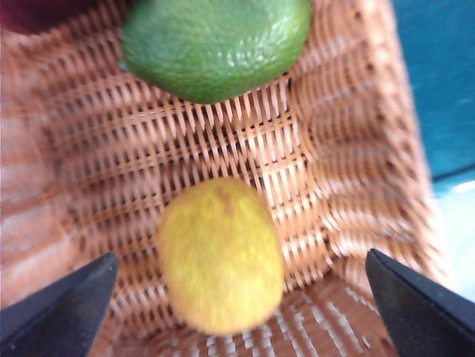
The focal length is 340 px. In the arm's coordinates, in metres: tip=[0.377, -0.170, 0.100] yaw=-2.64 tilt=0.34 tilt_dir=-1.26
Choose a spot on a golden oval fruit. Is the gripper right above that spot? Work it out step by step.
Golden oval fruit: at (220, 256)
Where the gripper would land: (242, 247)
Error right in the picture ~ -0.010 m
Error up in the picture ~ -0.004 m
Picture right, in the arm's axes = (cos(yaw), sin(yaw)) = (cos(-2.64), sin(-2.64)) = (-0.877, -0.481)
Picture up, in the arm's axes = (-sin(yaw), cos(yaw)) = (0.481, -0.877)
Move = error right * picture right + error up * picture up = -0.010 * (-0.877, -0.481) + (-0.004) * (0.481, -0.877) = (0.007, 0.008) m
Goal = tip + move = (0.377, -0.170) + (0.007, 0.008) = (0.384, -0.162) m
Distance to move = sqrt(0.007**2 + 0.008**2) = 0.011 m
Lined up (within 0.02 m)? 0.011 < 0.02, so yes
